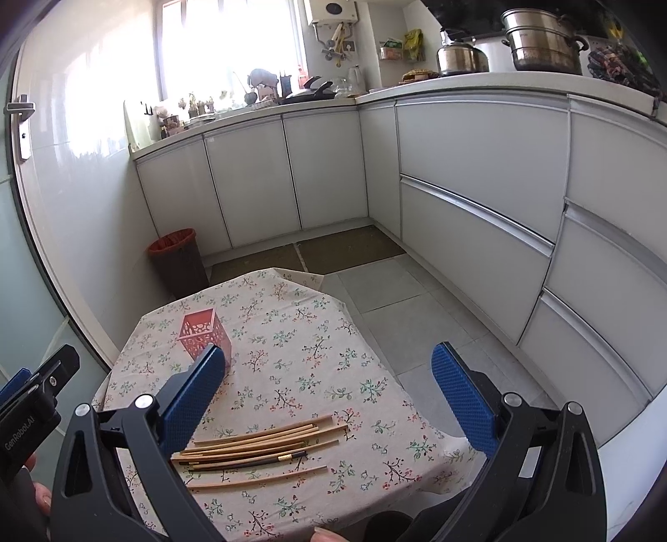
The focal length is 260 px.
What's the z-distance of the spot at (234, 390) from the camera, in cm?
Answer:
41.3 centimeters from the camera.
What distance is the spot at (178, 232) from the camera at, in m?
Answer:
The spot at (178, 232) sits about 1.158 meters away.
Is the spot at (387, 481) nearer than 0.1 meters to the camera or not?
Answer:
No
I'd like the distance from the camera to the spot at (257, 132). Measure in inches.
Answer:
42.7 inches or so.
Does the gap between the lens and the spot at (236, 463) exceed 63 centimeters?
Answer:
No
